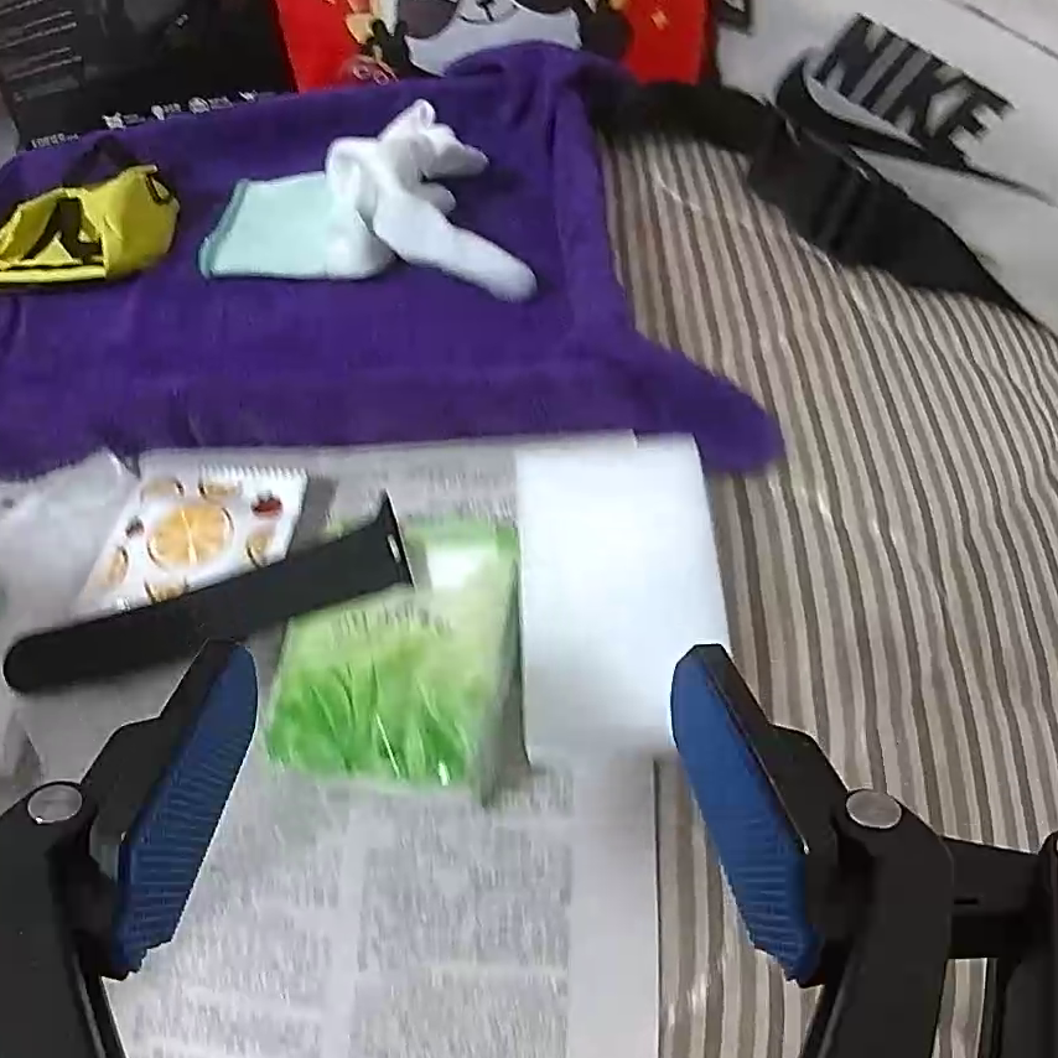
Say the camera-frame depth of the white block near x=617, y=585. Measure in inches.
7.2 in
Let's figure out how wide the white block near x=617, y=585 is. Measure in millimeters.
50 mm
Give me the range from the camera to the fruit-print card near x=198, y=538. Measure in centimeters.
22.6 cm
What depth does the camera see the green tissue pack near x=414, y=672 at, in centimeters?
17.9 cm
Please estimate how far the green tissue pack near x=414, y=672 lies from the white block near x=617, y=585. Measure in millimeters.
54 mm
